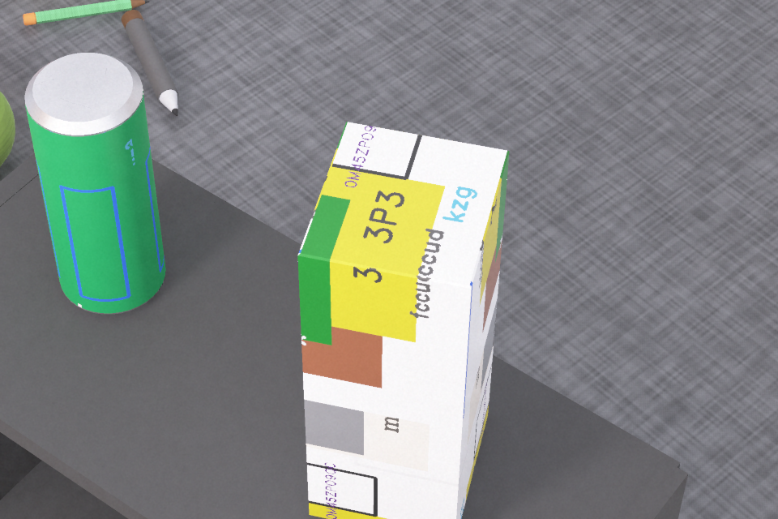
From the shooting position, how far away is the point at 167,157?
4.327 feet

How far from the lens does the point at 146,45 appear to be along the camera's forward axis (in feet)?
4.50

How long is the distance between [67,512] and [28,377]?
0.23 metres

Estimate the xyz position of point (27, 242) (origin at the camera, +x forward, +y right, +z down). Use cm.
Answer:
(96.0, -18.5, -0.9)

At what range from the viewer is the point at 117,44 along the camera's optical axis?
139.5 centimetres

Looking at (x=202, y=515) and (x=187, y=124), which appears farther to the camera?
(x=187, y=124)

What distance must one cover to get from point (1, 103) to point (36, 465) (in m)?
0.28

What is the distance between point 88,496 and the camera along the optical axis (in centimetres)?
111.9

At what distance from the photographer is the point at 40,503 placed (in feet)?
3.66

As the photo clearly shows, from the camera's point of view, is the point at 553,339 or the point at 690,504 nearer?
the point at 690,504

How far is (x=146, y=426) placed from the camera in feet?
2.90

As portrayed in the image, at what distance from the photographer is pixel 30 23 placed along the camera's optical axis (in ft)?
4.60

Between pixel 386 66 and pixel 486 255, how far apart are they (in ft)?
2.16

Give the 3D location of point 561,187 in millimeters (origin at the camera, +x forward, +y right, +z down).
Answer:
(1303, 120, -50)

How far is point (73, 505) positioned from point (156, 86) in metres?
0.36

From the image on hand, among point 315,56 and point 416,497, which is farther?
point 315,56

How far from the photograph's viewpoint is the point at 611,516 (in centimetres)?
85.4
